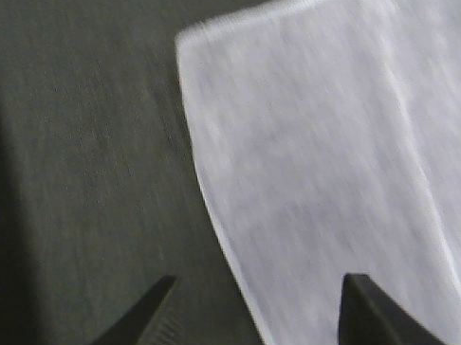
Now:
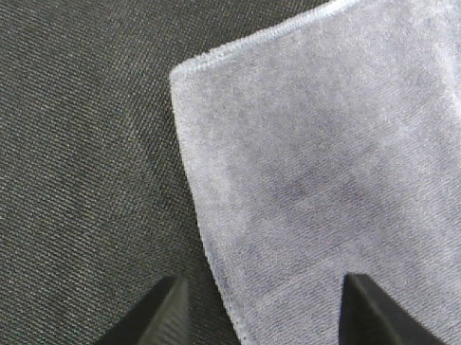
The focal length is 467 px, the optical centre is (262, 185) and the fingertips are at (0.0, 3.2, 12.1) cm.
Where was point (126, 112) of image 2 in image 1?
[141, 71]
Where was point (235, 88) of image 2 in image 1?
[227, 58]
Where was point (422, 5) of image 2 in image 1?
[371, 2]
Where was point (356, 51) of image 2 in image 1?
[320, 37]
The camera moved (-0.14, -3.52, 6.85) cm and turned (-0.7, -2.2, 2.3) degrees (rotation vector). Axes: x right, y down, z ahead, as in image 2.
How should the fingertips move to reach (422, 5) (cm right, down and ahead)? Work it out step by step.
In image 1: (371, 2)
Lens distortion: small
With the camera's turn undone = (371, 2) rotated by (0.7, 2.2, -2.3) degrees = (383, -11)
Parallax in x = 383 - 422 = -39 px
Pixels from centre = 383 - 262 = 121 px
Depth = (focal length * move right - pixels from centre * move ahead) / parallax = (467 * (-0.14) - 121 * 6.85) / (-39) = (-65.38 - 828.85) / (-39) = -894.23 / (-39) = 22.9 cm
Right of the camera = (x - centre x) * depth / focal length = (422 - 262) * 22.9 / 467 = 7.8 cm
Down from the camera = (y - centre y) * depth / focal length = (5 - 185) * 22.9 / 467 = -8.8 cm
From the fingertips = (right, down, depth) - fingertips = (7.8, -8.8, 22.9) - (0.0, 3.2, 12.1) = (7.8, -12.0, 10.8) cm
Would the fingertips close on that exact spot? no
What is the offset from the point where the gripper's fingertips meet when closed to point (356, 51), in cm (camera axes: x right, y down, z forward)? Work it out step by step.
In image 1: (320, 37)
Lens distortion: small
With the camera's turn undone = (320, 37) rotated by (0.7, 2.2, -2.3) degrees = (332, 27)
Parallax in x = 332 - 356 = -24 px
Pixels from centre = 332 - 262 = 70 px
Depth = (focal length * move right - pixels from centre * move ahead) / parallax = (467 * (-0.14) - 70 * 6.85) / (-24) = (-65.38 - 479.5) / (-24) = -544.88 / (-24) = 22.7 cm
Right of the camera = (x - centre x) * depth / focal length = (356 - 262) * 22.7 / 467 = 4.6 cm
Down from the camera = (y - centre y) * depth / focal length = (51 - 185) * 22.7 / 467 = -6.5 cm
From the fingertips = (right, down, depth) - fingertips = (4.6, -6.5, 22.7) - (0.0, 3.2, 12.1) = (4.6, -9.7, 10.6) cm
Would the fingertips close on that exact spot? no
